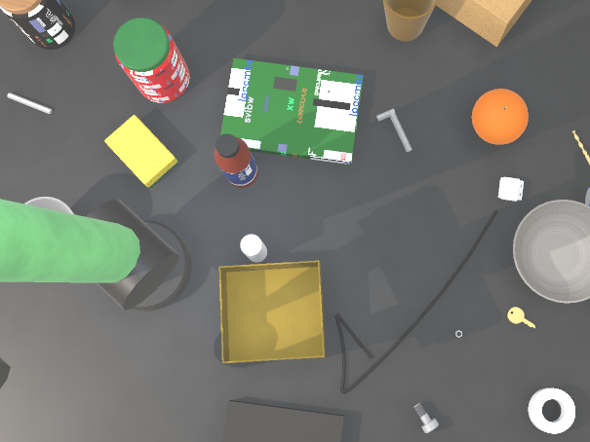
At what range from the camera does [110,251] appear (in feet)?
3.148

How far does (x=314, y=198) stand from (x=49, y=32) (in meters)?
0.457

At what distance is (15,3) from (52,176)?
0.836 ft

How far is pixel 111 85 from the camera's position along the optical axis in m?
1.293

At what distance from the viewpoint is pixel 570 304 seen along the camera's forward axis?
1189mm

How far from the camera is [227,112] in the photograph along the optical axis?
4.119ft

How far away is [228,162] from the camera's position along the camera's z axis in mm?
1127

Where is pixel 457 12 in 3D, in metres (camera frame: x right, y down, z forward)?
(0.246, -0.317, 1.251)

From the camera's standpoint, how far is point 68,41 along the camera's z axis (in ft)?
4.272

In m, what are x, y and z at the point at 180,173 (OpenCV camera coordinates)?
(-0.170, -0.071, 1.262)

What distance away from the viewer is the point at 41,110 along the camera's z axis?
128.8 cm

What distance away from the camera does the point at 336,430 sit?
115.9cm

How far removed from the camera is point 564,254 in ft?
3.932

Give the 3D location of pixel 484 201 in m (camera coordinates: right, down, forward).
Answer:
(0.281, -0.030, 1.224)
